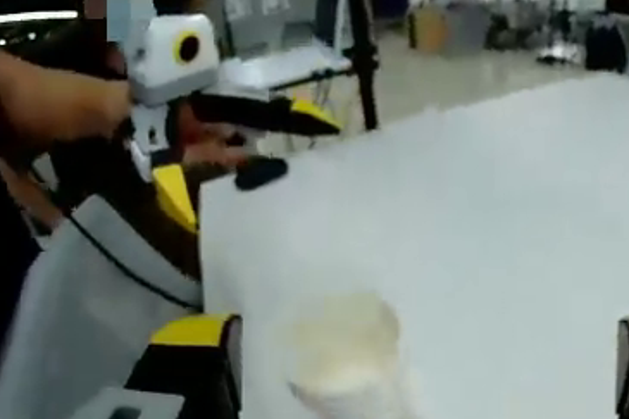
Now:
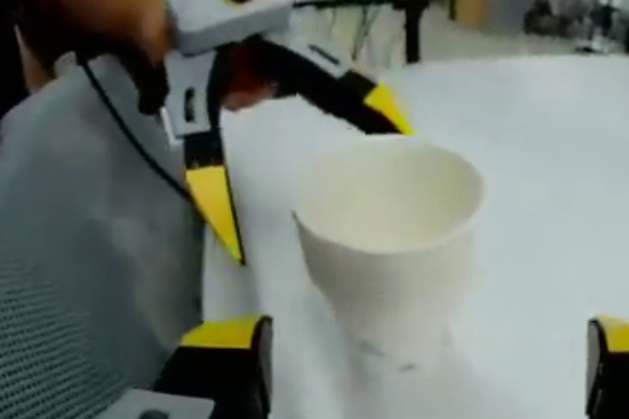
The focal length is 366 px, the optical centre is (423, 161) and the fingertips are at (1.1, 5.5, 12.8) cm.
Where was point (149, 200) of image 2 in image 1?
[146, 301]
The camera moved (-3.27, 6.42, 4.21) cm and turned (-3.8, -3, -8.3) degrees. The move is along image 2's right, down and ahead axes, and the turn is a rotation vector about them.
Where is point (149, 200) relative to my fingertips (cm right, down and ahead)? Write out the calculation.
Match in image 1: (146, 301)
Lens distortion: too large to triangulate
Depth by eye ≈ 23.0 cm
Right of the camera ≈ -21.9 cm
Down from the camera ≈ 3.2 cm
Offset = (right, down, depth) − fingertips = (-21.9, 3.2, 23.0) − (1.1, 5.5, 12.8) = (-23.0, -2.3, 10.2) cm
Between the fingers? no
